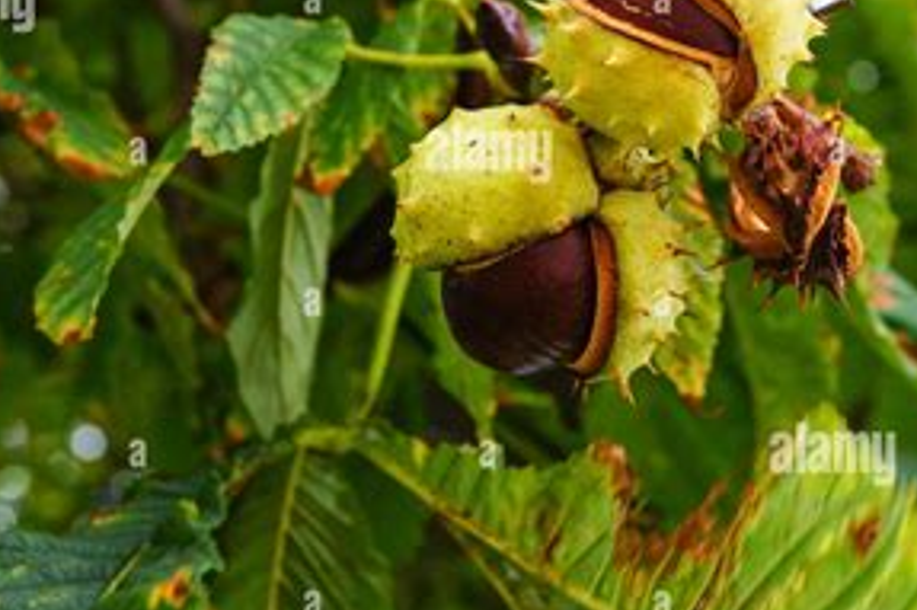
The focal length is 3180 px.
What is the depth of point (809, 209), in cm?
60.5
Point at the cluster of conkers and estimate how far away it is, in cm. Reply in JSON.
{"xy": [618, 145], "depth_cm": 61.7}
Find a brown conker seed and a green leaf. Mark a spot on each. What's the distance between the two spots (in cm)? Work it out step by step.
Brown conker seed: pixel (538, 305), depth ≈ 61.4 cm
Green leaf: pixel (710, 576), depth ≈ 67.0 cm
Gap in the image plane ≈ 7.0 cm
Depth gap = 67.0 − 61.4 = 5.6 cm
Straight-line distance = √(gap in the image plane² + depth gap²) = √(7.0² + 5.6²) = 9.0 cm
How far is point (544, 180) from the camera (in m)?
0.611
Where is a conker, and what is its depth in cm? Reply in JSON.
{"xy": [682, 20], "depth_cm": 60.5}
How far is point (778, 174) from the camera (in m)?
0.610
